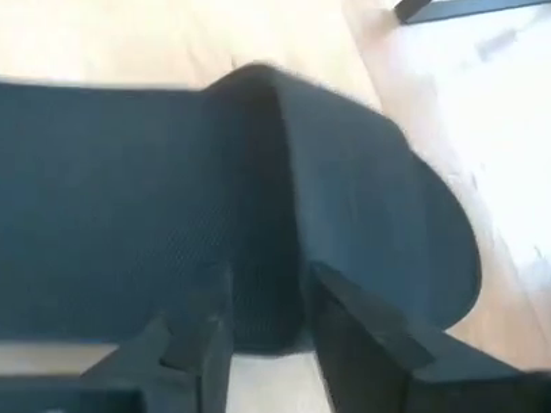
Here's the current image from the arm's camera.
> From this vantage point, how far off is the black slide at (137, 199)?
13.6 centimetres
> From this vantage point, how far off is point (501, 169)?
25.7 centimetres
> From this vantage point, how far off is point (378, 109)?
22.3 centimetres
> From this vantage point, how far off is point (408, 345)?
6.8 centimetres
